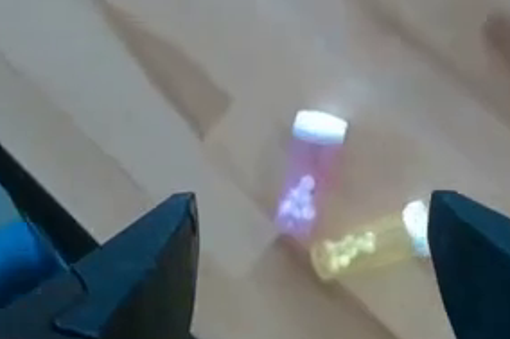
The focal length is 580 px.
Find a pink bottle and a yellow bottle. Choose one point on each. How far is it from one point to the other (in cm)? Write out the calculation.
Pink bottle: pixel (304, 173), depth ≈ 32.2 cm
Yellow bottle: pixel (367, 246), depth ≈ 31.6 cm
Offset across the image ≈ 5.2 cm
Depth offset = 32.2 − 31.6 = 0.6 cm
Straight-line distance = √(offset across the image² + depth offset²) = √(5.2² + 0.6²) = 5.2 cm
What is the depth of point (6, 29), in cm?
36.6
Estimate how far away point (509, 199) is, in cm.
29.3
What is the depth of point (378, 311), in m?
0.321
